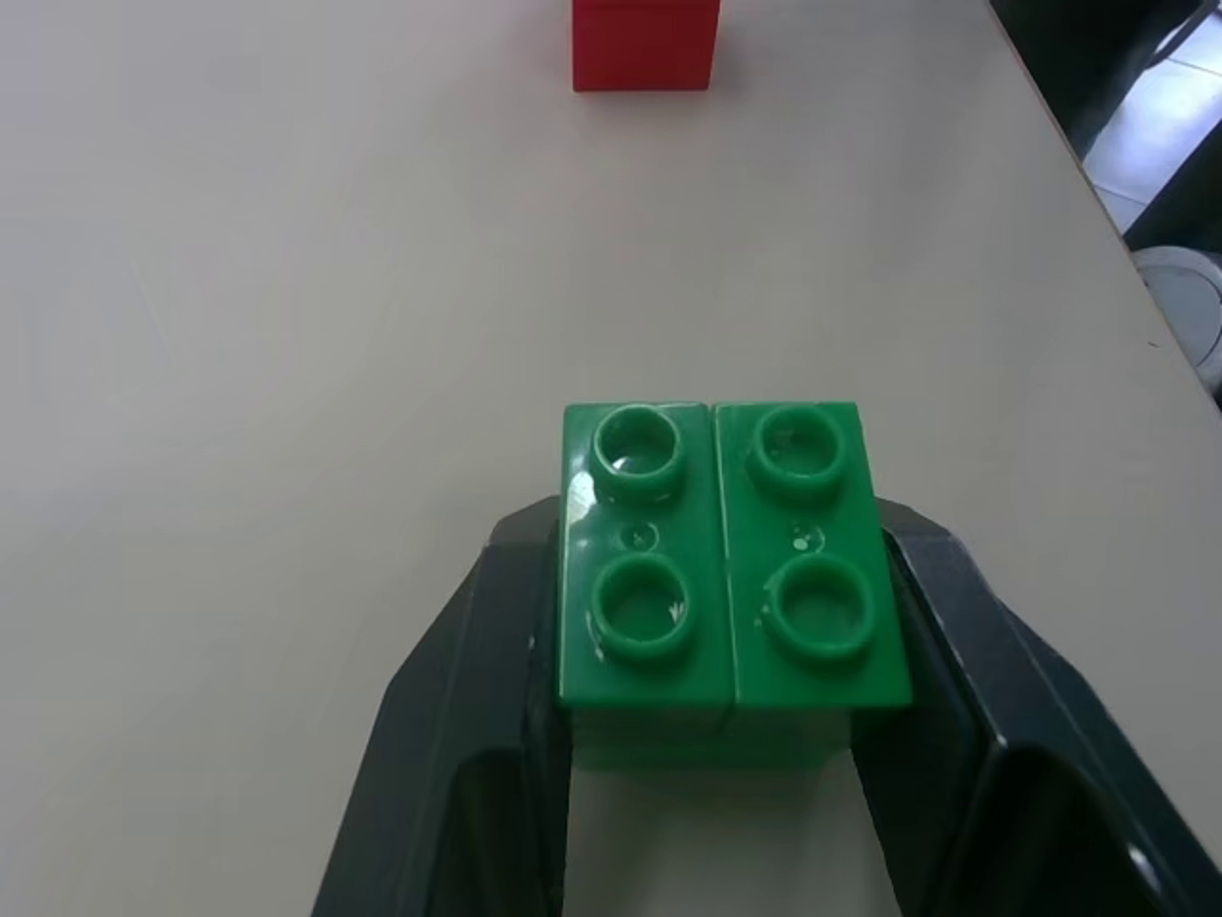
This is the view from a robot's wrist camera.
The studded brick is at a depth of 7.3 centimetres.
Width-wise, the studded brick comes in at 3.2 centimetres.
